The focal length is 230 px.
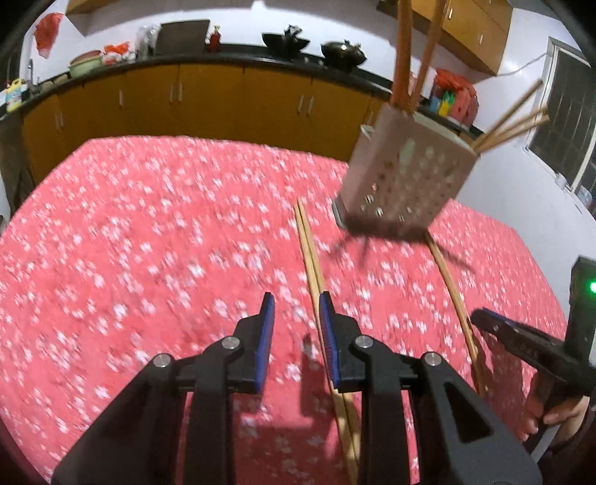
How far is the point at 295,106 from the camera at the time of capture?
1.153 meters

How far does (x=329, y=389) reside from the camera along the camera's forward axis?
13.4 cm

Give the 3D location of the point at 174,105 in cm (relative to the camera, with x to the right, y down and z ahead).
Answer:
(-71.8, -80.9, 102.4)

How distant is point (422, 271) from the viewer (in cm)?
24.1

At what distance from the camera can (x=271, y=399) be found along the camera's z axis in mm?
122

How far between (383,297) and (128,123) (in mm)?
1639

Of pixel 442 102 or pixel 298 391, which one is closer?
pixel 298 391

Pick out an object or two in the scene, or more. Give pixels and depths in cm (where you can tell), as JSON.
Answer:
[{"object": "pale perforated utensil holder", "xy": [406, 175], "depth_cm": 20.7}, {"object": "red flowered tablecloth", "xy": [149, 243], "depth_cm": 17.9}, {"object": "window", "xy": [566, 123]}]

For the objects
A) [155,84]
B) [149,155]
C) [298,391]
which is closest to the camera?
[298,391]

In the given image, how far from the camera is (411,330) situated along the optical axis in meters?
0.181

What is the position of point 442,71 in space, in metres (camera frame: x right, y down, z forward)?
(1.309, -1.548, 1.300)

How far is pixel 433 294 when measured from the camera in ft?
0.718

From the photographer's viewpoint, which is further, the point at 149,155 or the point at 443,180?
the point at 149,155

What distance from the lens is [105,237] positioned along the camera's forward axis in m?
0.166

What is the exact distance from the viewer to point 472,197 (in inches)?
60.51

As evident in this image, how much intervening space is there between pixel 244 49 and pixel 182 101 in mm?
694

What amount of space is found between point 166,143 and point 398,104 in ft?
1.125

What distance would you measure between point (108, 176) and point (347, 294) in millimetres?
336
